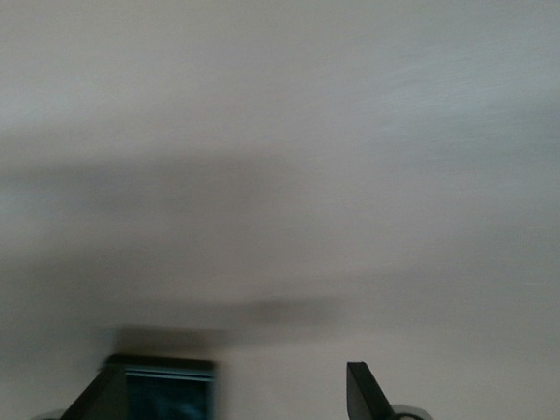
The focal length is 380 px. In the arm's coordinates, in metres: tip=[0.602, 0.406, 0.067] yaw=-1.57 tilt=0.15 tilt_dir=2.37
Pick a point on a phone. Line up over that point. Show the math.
Phone: at (165, 411)
Spot straight below the gripper: (253, 309)
Offset right in the image ≈ -0.055 m
Offset up in the image ≈ -0.064 m
Image right, in the arm's axes = (cos(yaw), sin(yaw)) = (cos(-1.57), sin(-1.57)) = (0.001, -1.000)
Image up, in the arm's axes = (-sin(yaw), cos(yaw)) = (1.000, 0.001)
Move = offset right · image right + offset up · image up = -0.055 · (0.001, -1.000) + (-0.064) · (1.000, 0.001) = (-0.064, 0.055) m
Goal = tip + move = (0.602, 0.406) + (-0.064, 0.055) = (0.538, 0.461) m
Length of the move = √((-0.064)² + 0.055²) = 0.084 m
Lined up before moving (within 0.02 m)? 0.084 ≥ 0.02, so no
